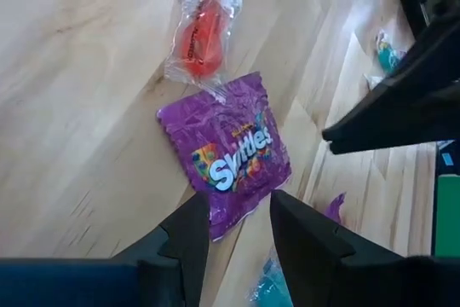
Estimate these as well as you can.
Taken left-right from the claw, the purple packet located at (228, 145) is located 5 millimetres to the left.
For the fingers to point right at the purple packet located at (228, 145), the wrist-cam view says move up.
To be level with the purple packet located at (228, 145), the gripper must still advance 44 millimetres.
